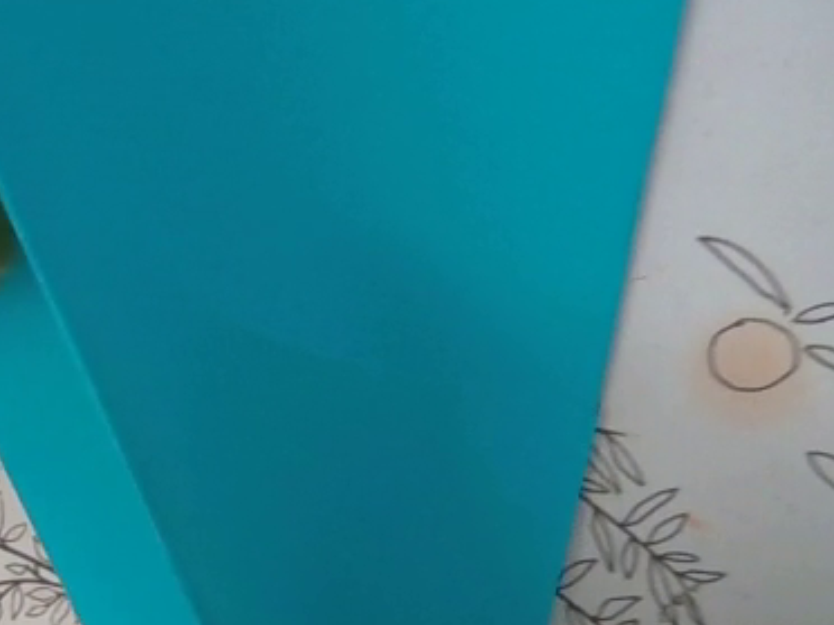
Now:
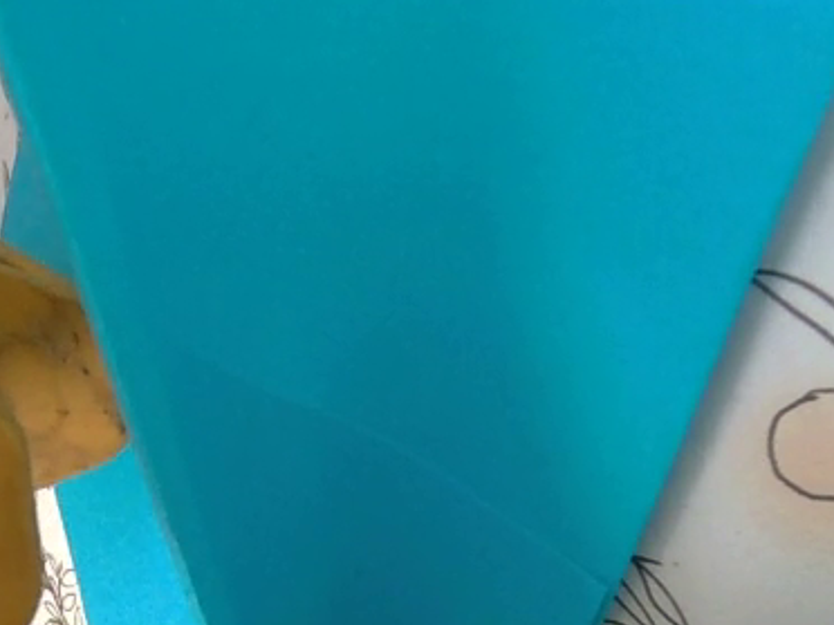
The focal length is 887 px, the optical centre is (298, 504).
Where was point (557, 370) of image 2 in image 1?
[562, 289]
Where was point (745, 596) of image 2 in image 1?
[686, 457]
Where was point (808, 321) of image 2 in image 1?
[741, 273]
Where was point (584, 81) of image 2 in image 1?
[606, 89]
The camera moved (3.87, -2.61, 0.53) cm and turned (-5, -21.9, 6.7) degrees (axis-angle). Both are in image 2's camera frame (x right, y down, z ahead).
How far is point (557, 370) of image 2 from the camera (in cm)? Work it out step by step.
Match in image 1: (562, 289)
Lens distortion: small
Corrected for the turn = (562, 289) rotated by (5, 21.9, -6.7) degrees = (976, 86)
Parallax in x = 976 - 557 = 419 px
Pixels from centre = 976 - 298 = 678 px
Depth = (focal length * move right - pixels from centre * move ahead) / parallax = (887 * 3.87 - 678 * 0.53) / 419 = (3432.69 - 359.34) / 419 = 3073.35 / 419 = 7.3 cm
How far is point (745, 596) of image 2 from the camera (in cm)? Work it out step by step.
Match in image 1: (686, 457)
Lens distortion: small
Corrected for the turn = (686, 457) rotated by (5, 21.9, -6.7) degrees = (1193, 267)
Parallax in x = 1193 - 745 = 448 px
Pixels from centre = 1193 - 298 = 895 px
Depth = (focal length * move right - pixels from centre * move ahead) / parallax = (887 * 3.87 - 895 * 0.53) / 448 = (3432.69 - 474.35) / 448 = 2958.34 / 448 = 6.6 cm
